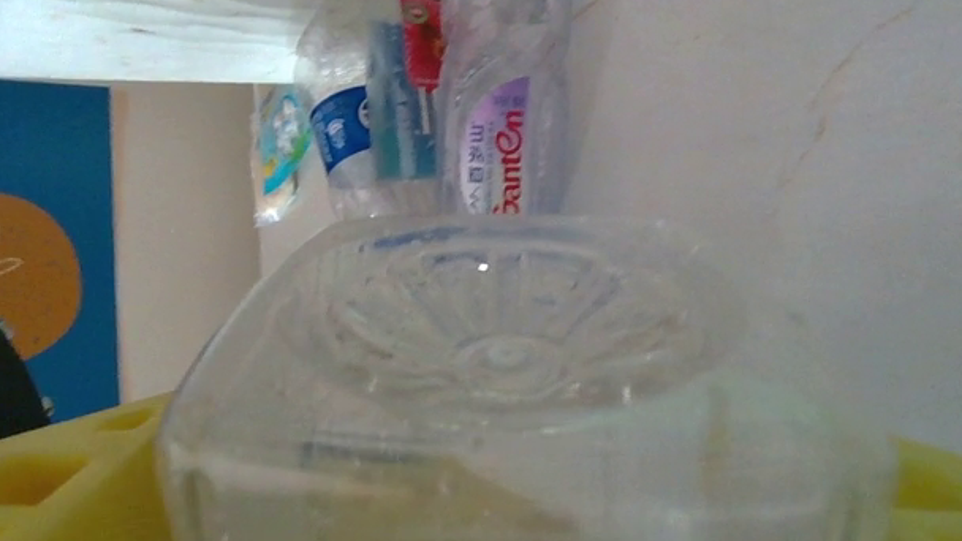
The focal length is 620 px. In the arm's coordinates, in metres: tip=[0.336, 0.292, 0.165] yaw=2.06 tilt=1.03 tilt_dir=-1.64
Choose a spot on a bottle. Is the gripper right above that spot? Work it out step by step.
Bottle: pixel (507, 11)
Where the gripper would land: (883, 318)
Gap right in the picture ≈ -0.118 m
Gap up in the picture ≈ 0.110 m
Picture right, in the arm's axes = (cos(yaw), sin(yaw)) = (cos(2.06), sin(2.06)) = (-0.470, 0.883)
Picture up, in the arm's axes = (-sin(yaw), cos(yaw)) = (-0.883, -0.470)
Move = gap right · picture right + gap up · picture up = -0.118 · (-0.470, 0.883) + 0.110 · (-0.883, -0.470) = (-0.042, -0.156) m
New position = tip + move = (0.336, 0.292) + (-0.042, -0.156) = (0.294, 0.136) m
Length of the move = √((-0.042)² + (-0.156)²) = 0.162 m
Lined up (within 0.02 m)? 0.162 ≥ 0.02, so no
